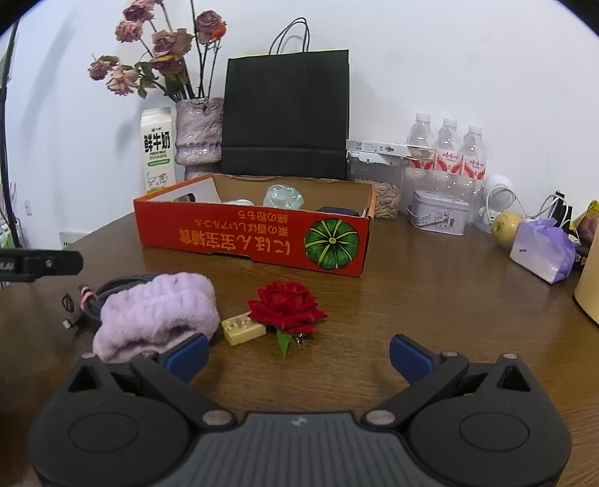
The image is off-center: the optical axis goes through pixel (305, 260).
Please provide the camera-relative position of the red rose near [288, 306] as an (x, y, z) triple in mm, using the convention x right, y down, z forward.

(-9, 27, 205)

